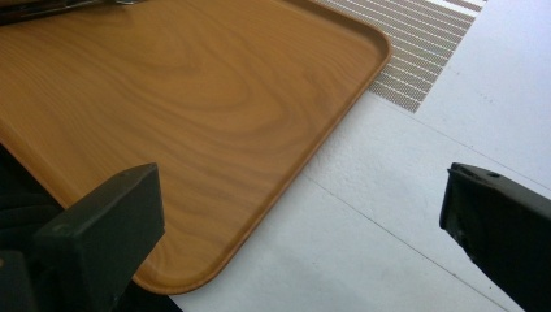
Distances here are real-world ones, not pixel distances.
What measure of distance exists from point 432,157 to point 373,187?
0.170 feet

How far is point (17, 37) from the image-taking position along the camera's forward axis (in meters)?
0.26

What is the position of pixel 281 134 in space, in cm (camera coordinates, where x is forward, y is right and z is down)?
(20.6, 0.5, -1.5)

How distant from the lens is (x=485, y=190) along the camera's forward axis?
7.6cm

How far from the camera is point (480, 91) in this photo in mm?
233

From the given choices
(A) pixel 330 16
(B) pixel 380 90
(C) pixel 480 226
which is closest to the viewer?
(C) pixel 480 226

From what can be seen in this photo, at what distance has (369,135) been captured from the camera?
8.28 inches

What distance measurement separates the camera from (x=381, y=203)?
18.4 centimetres

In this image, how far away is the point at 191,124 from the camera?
211 millimetres

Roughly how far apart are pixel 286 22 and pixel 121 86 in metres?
0.16

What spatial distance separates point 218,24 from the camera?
269mm

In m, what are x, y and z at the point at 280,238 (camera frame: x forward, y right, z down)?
(0.173, 0.003, 0.051)

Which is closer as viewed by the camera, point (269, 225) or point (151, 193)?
point (151, 193)

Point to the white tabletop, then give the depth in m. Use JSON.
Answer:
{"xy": [390, 247], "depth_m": 0.171}

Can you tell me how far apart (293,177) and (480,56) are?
21.5 centimetres

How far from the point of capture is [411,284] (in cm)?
16.1

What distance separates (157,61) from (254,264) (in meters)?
0.19

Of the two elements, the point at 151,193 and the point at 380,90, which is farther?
the point at 380,90
